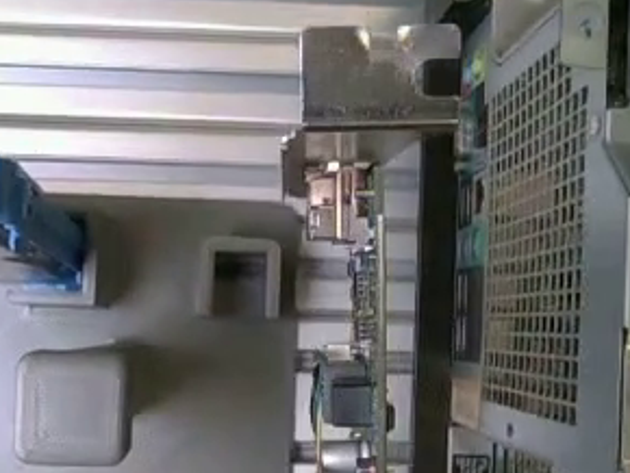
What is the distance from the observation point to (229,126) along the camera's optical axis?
37.0cm

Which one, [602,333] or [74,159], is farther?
[74,159]

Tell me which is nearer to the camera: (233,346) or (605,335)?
(605,335)

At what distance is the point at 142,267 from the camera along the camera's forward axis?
35.4 cm

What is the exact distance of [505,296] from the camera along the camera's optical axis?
293 mm

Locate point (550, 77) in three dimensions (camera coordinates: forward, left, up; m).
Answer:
(0.265, -0.070, 0.047)

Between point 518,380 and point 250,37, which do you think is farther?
point 250,37

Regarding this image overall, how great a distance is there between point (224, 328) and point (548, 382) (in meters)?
0.150

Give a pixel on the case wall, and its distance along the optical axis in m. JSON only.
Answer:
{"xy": [535, 224], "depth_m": 0.272}

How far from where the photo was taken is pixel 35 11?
0.367m

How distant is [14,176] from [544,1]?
20.2cm

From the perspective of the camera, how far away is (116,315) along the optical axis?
13.81 inches

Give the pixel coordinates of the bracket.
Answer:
(374,81)

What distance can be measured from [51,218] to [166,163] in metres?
0.108

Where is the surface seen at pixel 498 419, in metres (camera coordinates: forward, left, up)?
(0.286, -0.062, -0.062)

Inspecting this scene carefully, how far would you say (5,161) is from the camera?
0.203 metres

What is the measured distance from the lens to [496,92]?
31.7 cm

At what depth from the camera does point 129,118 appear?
36.7cm

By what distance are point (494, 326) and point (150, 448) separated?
148mm
